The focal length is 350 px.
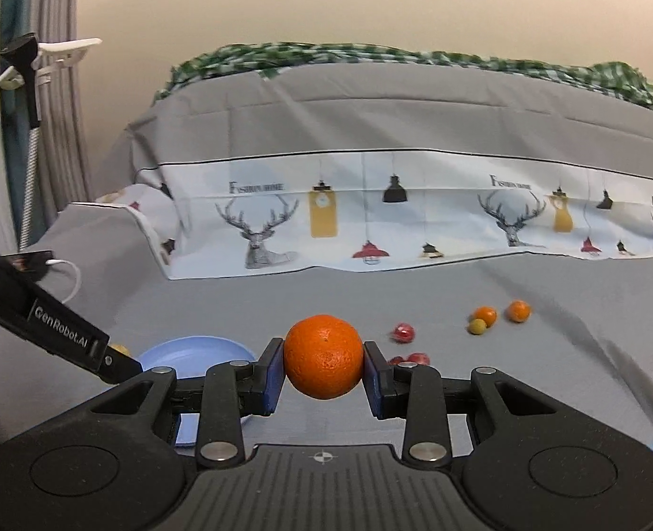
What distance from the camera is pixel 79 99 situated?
902mm

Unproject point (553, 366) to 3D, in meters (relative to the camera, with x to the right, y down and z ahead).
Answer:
(0.327, 0.144, 0.422)

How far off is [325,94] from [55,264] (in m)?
0.648

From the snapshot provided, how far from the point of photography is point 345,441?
357 mm

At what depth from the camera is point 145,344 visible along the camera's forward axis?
1.622ft

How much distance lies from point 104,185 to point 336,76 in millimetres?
680

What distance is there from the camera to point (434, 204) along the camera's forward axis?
779 millimetres

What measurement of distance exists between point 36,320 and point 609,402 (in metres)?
0.574

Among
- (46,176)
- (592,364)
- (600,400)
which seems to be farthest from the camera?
(46,176)

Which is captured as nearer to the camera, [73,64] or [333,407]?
[333,407]

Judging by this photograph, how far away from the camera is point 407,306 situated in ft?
1.957

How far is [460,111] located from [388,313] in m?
0.505

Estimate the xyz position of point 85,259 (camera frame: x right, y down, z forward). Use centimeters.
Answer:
(-38.8, -0.9, 47.8)

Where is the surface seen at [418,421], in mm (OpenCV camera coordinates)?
(20, 33, 69)

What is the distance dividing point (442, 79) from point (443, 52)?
0.569 ft

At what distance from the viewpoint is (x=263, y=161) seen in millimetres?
787

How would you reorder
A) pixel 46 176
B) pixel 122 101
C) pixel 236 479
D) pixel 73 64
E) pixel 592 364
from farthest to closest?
pixel 122 101
pixel 46 176
pixel 73 64
pixel 592 364
pixel 236 479

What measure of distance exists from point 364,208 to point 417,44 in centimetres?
50.1

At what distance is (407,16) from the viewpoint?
2.568 ft

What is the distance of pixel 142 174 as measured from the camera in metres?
0.789

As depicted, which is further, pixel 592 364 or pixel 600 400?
pixel 592 364

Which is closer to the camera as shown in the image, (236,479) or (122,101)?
(236,479)

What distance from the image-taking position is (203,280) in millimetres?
696
